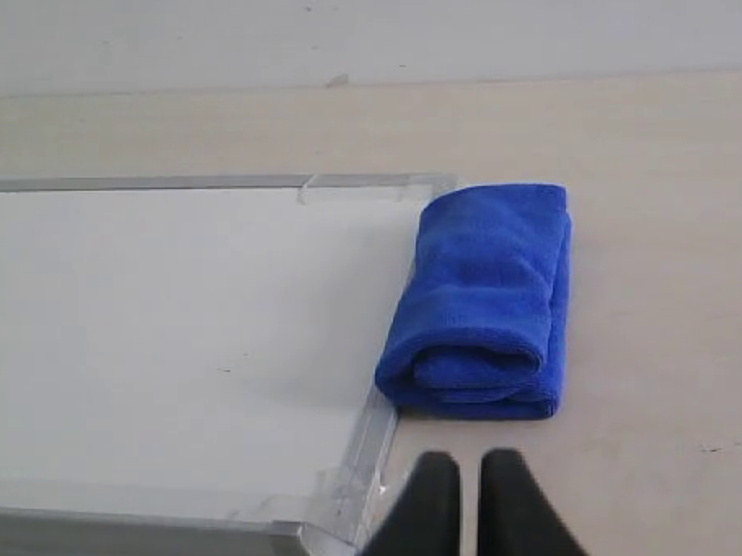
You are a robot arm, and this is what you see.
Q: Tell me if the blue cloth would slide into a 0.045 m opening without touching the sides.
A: no
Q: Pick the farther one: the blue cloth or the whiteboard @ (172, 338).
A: the whiteboard
